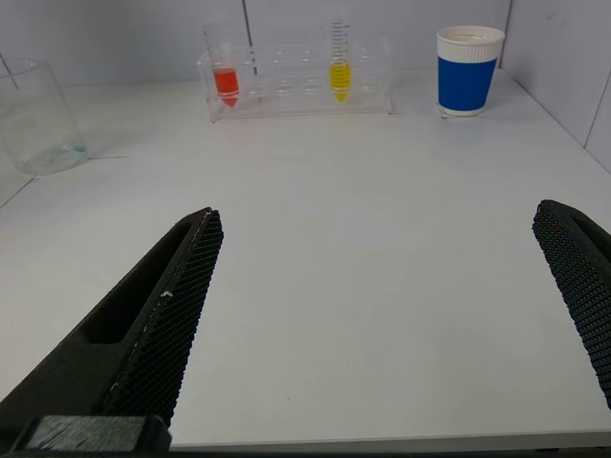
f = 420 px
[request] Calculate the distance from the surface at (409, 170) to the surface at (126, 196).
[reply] ~282 mm
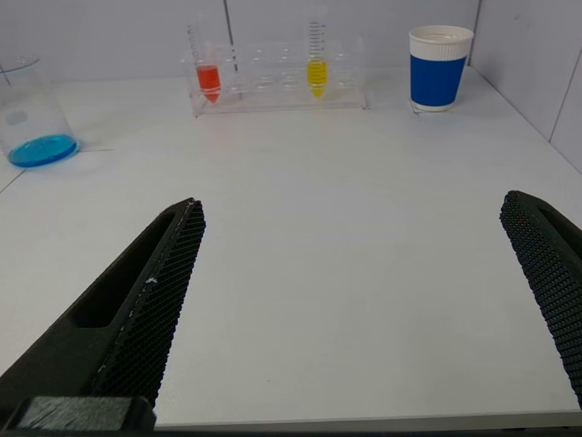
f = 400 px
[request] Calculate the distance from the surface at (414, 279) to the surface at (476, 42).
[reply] ~514 mm
